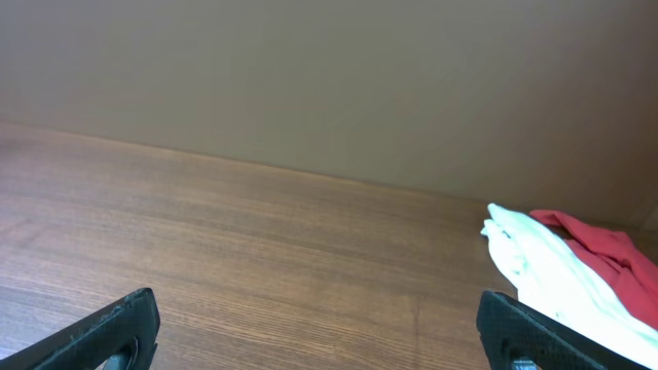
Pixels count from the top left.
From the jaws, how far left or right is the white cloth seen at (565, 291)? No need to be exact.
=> Looks like 26 centimeters to the right.
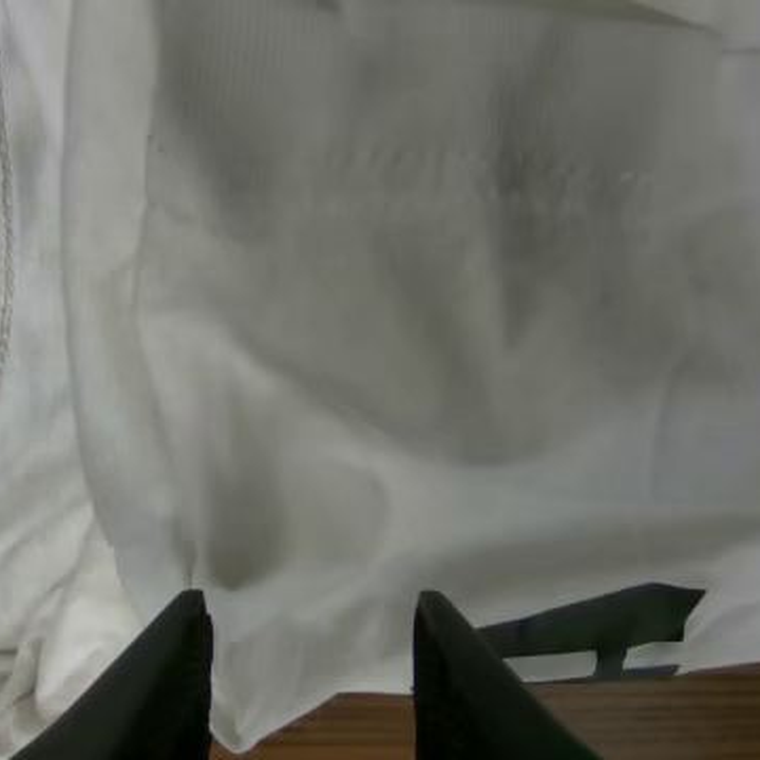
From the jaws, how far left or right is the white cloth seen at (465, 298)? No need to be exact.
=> Looks like 3 centimeters to the right.
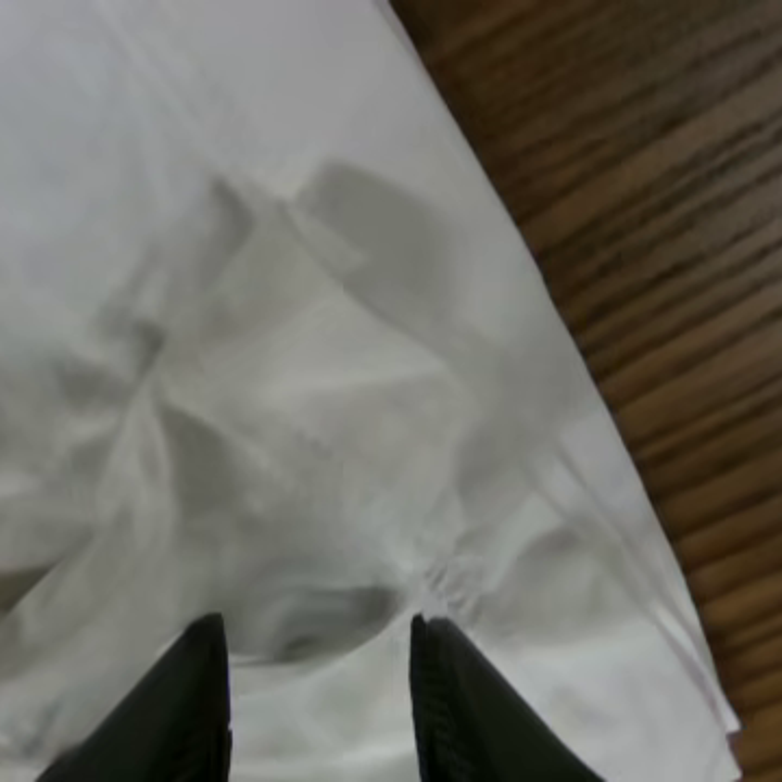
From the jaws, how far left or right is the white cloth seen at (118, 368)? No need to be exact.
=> Looks like 3 centimeters to the left.
